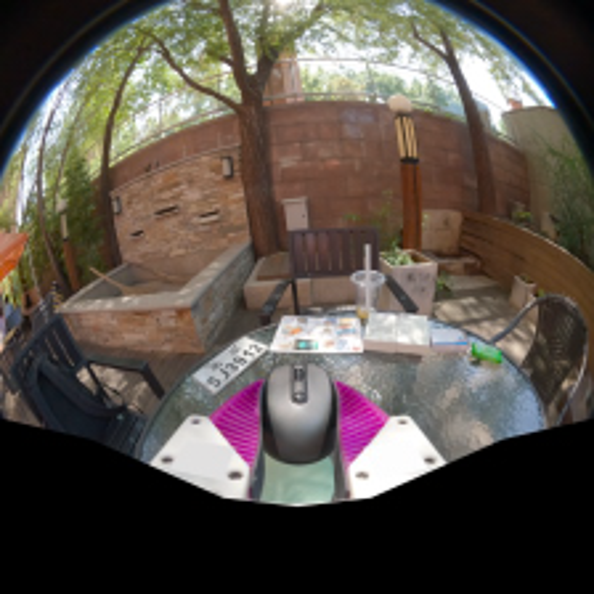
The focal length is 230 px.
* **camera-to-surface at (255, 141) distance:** 2.47m
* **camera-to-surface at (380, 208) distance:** 3.13m
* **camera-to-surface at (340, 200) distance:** 3.13m
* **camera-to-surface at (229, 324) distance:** 2.13m
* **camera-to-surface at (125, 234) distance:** 3.16m
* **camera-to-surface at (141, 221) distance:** 3.06m
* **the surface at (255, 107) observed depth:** 2.22m
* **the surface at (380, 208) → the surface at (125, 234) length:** 4.28m
